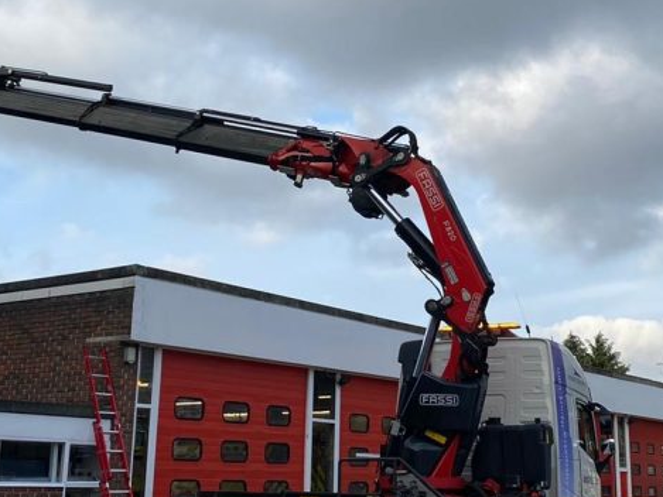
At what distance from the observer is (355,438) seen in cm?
1685

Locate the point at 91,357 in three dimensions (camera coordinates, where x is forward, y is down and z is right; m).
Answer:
(13.78, 1.38, -3.03)

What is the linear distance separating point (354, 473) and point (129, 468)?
486cm

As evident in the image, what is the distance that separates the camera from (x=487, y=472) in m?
11.2

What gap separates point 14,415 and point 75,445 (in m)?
1.08

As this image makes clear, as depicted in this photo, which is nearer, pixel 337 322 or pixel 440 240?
pixel 440 240

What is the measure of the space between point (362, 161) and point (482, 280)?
206 centimetres

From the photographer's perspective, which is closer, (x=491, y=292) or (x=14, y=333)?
(x=491, y=292)

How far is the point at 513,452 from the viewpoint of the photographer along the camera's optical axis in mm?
11104

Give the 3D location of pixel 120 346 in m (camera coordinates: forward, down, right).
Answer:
(13.79, 1.24, -2.66)

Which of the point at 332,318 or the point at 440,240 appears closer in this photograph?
the point at 440,240

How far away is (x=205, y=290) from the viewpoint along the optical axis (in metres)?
14.4

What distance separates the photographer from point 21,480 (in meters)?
12.5

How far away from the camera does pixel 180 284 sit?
46.5 feet

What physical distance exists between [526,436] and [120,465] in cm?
514

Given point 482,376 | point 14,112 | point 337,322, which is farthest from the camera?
point 337,322

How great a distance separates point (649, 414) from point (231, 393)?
515 inches

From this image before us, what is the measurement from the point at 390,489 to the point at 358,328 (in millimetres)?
5952

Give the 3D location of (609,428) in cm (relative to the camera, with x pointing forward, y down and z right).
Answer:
(1279, 215, 333)

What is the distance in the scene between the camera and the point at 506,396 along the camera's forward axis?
11.7 meters

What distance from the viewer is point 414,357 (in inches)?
477

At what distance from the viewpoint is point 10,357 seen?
15.3 m

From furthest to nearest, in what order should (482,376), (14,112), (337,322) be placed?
1. (337,322)
2. (14,112)
3. (482,376)
